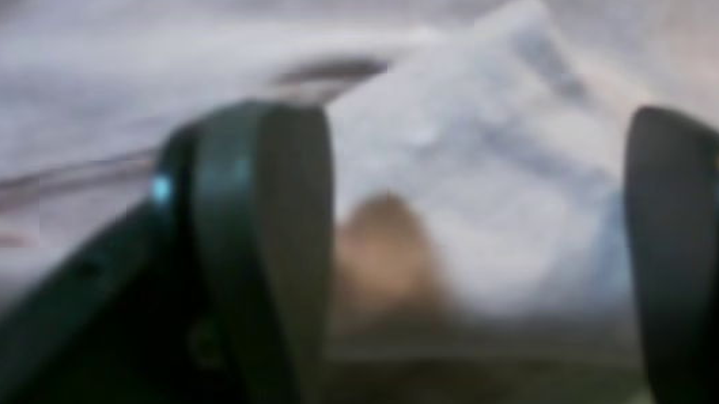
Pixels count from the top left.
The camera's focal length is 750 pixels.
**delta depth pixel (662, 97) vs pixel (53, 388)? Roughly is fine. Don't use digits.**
eighty-two millimetres

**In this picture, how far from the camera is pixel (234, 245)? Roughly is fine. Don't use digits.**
eighty-five millimetres

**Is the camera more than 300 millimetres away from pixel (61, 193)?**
no

